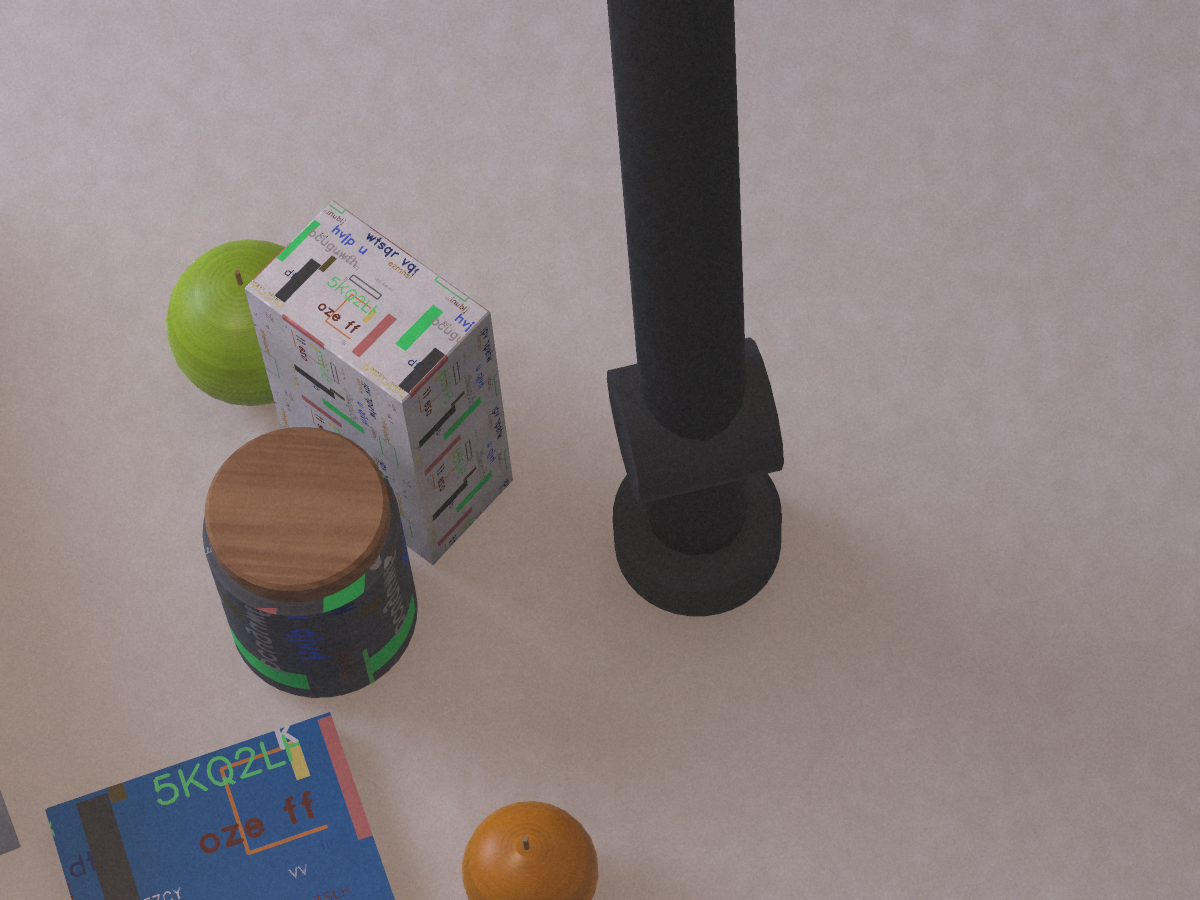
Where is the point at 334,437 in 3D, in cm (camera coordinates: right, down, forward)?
(-11.6, -0.5, 142.6)

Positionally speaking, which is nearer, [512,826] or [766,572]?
[512,826]

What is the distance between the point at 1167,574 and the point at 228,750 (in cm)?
43.9

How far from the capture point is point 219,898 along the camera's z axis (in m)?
1.435

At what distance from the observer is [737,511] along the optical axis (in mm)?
1463

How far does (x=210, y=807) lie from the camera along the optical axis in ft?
4.774

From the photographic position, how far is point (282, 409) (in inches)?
59.16

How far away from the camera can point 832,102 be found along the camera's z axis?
163.5 centimetres

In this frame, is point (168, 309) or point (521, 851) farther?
point (168, 309)

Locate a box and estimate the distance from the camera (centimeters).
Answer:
(387, 370), 138.9 centimeters

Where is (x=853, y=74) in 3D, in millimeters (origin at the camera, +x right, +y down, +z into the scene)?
(128, -190, 1642)

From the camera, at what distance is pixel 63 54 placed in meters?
1.667

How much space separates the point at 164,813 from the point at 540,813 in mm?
175

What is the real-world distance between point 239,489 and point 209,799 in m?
0.146

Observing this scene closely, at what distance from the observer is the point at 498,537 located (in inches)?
60.16

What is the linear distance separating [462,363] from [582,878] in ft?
0.749

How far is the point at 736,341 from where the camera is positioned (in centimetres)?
134.2
